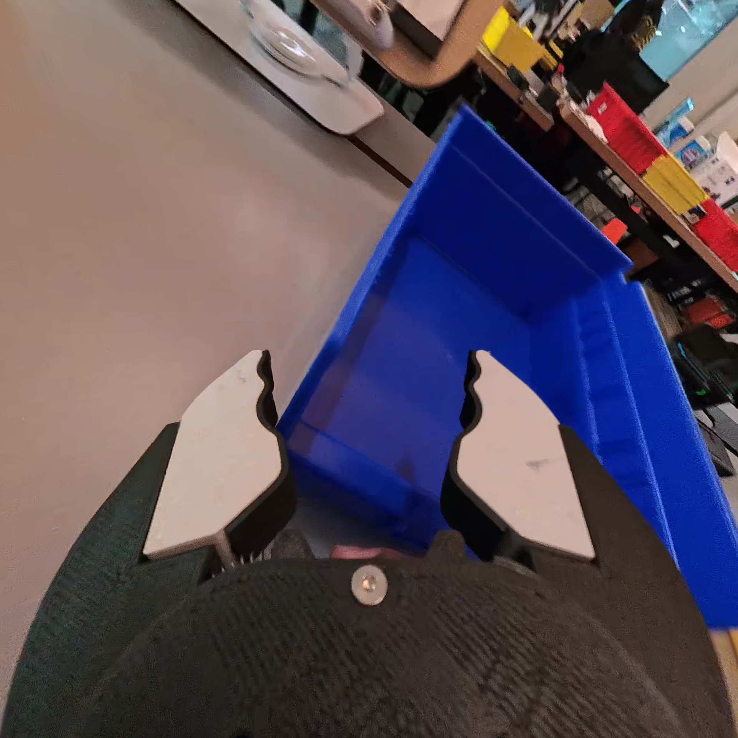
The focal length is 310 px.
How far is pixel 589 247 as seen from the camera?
0.926ft

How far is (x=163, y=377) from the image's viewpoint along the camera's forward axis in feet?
0.494

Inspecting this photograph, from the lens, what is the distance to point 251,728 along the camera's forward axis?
0.122 feet

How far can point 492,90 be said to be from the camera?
3.991 ft

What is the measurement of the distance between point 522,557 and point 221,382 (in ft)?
0.311

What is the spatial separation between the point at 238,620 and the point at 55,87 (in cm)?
31.1

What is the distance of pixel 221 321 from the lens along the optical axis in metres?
0.178

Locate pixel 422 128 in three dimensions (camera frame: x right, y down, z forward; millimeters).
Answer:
(290, -1298, 1674)

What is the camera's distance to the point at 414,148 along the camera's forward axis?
16.58 inches

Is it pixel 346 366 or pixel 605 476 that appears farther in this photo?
pixel 346 366

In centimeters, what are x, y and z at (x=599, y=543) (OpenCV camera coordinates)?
(4.4, 3.4, 6.0)

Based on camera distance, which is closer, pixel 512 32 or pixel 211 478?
pixel 211 478

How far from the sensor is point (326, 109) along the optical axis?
13.45 inches

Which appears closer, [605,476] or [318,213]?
[605,476]

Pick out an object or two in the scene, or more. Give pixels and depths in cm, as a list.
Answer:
- blue bin [499,259]: 31.3 cm
- plain grey table [140,239]: 17.6 cm

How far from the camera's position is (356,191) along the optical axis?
306mm

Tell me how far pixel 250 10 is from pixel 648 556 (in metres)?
0.555
